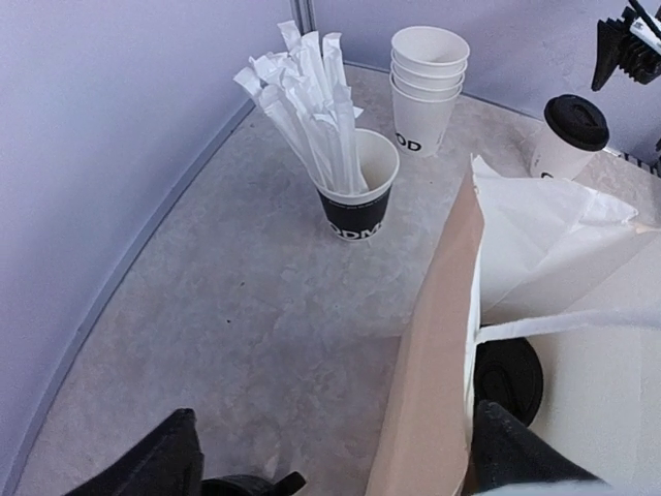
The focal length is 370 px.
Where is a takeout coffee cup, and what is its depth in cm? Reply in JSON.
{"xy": [356, 216], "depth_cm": 36.3}
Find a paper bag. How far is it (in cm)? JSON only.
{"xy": [556, 266], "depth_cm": 17.0}
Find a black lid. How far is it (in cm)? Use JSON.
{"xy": [574, 119], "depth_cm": 33.9}
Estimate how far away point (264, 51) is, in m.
0.57
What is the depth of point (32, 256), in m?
0.32
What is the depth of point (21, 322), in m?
0.32
